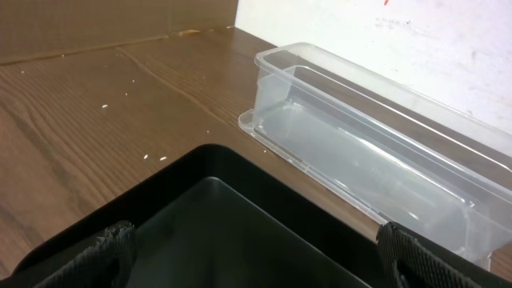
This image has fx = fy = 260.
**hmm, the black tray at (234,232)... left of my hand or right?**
Left.

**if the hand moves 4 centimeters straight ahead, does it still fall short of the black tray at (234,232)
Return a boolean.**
True

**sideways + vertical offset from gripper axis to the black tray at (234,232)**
Left: 2.1 centimeters, down: 10.6 centimeters.

